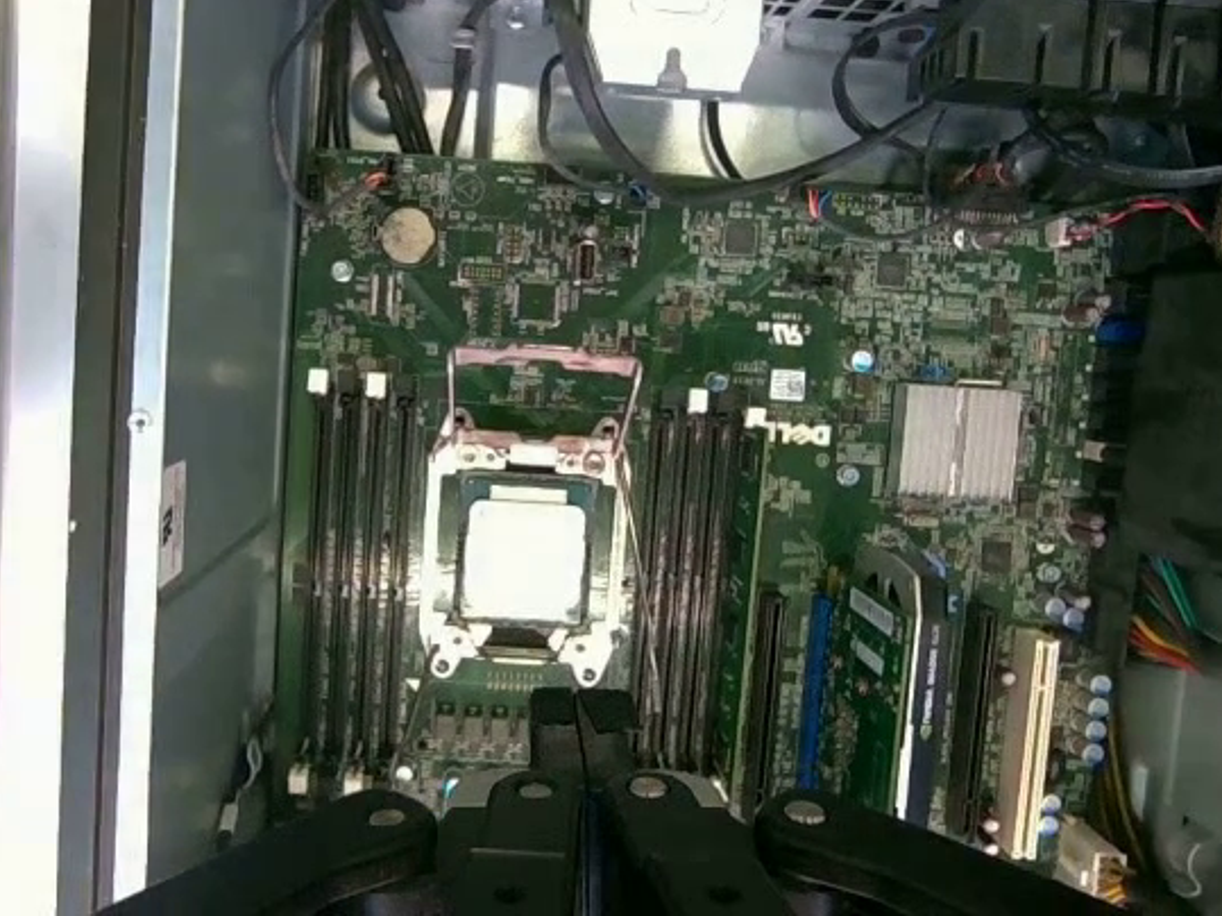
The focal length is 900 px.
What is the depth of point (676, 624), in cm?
34.3
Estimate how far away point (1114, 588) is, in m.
0.333
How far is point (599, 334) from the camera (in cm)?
33.7
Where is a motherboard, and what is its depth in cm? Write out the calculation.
Pixel: (742, 463)
Opposite edges: (285, 479), (1100, 534)
Apparent size = sqrt((1100 - 285)^2 + (534 - 479)^2) = 817 px
True size: about 30.9 cm
Distance from the camera = focal length * true size / apparent size = 900 * 30.9 / 817 = 34.0 cm
